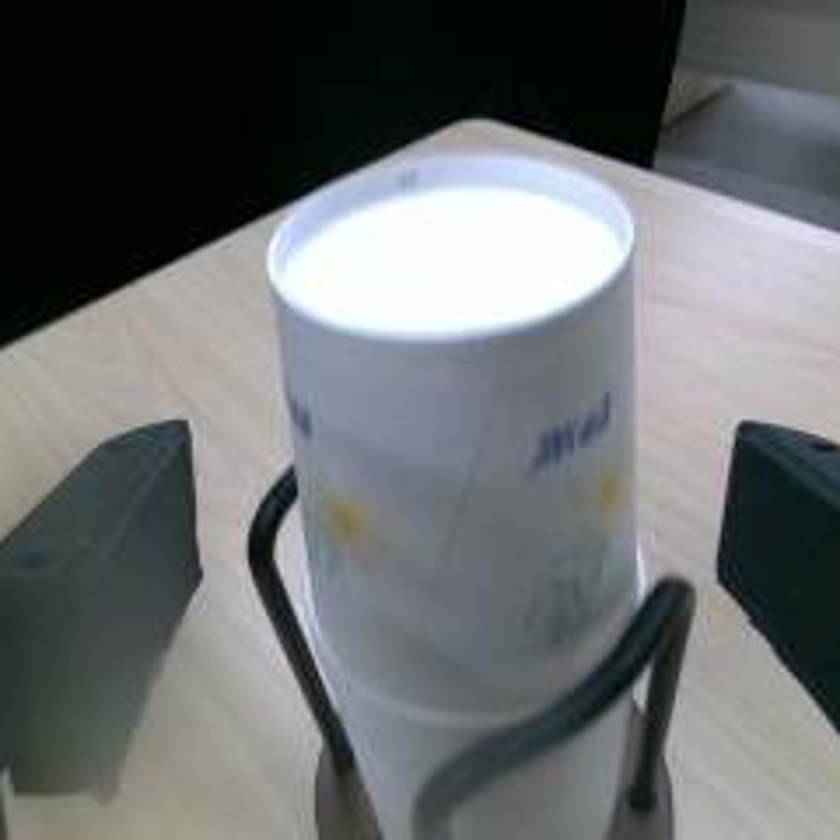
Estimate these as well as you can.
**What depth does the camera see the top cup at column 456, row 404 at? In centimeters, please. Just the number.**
10.4

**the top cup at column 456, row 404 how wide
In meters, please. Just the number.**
0.054

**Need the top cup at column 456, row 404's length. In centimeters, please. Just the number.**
9.8

